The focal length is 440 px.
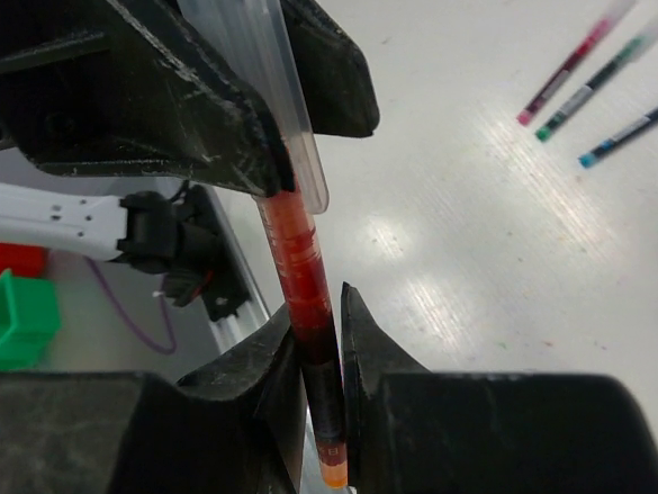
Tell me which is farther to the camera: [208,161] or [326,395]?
[326,395]

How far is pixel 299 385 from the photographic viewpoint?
0.341ft

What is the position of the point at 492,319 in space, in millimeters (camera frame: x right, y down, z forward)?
(151, 67, 405)

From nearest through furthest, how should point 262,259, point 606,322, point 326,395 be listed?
point 326,395
point 606,322
point 262,259

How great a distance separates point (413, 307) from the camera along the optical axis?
0.45 m

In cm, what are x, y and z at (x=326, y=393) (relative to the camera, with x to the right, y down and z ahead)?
(-0.1, 3.7, 11.1)

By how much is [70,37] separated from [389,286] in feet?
1.36

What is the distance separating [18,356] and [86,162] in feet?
2.88

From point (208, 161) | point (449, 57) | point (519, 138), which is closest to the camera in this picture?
point (208, 161)

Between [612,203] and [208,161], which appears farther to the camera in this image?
[612,203]

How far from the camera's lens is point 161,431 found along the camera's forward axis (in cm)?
3.6

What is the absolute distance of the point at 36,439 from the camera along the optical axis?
3.3cm

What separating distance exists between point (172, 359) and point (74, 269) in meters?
0.32

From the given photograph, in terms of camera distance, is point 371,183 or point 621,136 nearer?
point 621,136

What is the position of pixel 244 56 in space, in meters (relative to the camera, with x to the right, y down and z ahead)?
(-0.012, -0.027, 0.063)

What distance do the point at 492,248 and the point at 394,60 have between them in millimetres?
252

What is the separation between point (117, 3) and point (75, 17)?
1.7 cm

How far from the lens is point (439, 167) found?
0.46 meters

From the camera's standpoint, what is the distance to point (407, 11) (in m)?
0.51

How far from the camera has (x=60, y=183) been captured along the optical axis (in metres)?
0.77

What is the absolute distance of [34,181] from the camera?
75.0 cm

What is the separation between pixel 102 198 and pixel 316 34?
1.539 feet

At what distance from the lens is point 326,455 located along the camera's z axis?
0.415 ft
